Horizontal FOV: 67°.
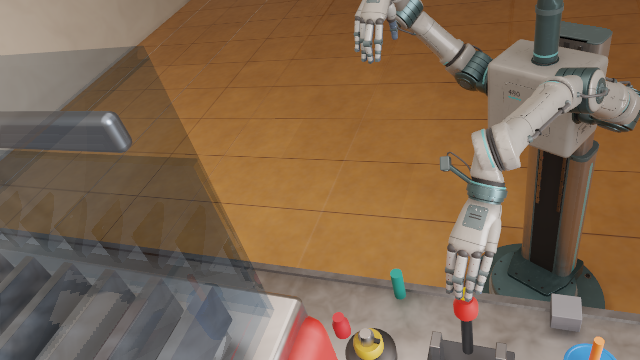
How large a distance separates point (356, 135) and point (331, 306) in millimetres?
2060

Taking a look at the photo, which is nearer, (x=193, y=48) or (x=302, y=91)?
(x=302, y=91)

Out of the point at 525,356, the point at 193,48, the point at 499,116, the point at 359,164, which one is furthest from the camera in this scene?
the point at 193,48

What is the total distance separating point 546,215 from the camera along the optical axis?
5.848 feet

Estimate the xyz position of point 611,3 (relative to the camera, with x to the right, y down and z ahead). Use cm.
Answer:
(228.4, -138.3, 376.8)

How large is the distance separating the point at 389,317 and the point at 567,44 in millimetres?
899

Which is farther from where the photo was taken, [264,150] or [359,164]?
[264,150]

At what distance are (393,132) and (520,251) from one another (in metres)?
1.310

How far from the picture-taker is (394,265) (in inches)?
92.19

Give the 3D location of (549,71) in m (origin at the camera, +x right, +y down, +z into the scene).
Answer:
(0.596, -0.282, 1.249)

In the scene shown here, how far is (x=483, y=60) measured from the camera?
56.22 inches

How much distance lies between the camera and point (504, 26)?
3876 mm

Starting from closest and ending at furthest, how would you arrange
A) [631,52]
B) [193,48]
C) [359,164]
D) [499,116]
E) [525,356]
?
[525,356], [499,116], [359,164], [631,52], [193,48]

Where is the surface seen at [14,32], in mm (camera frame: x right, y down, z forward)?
(-2632, -1271, 4143)

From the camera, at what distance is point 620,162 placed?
2513mm

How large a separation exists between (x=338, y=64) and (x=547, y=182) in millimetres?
2614

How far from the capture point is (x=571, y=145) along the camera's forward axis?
4.289 feet

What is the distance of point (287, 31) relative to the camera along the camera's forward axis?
188.45 inches

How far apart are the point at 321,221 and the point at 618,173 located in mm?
1557

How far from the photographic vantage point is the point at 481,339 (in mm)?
1106

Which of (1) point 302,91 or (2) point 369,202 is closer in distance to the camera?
(2) point 369,202

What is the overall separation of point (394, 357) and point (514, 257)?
3.780 ft

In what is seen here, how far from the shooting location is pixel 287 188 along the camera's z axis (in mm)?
2962
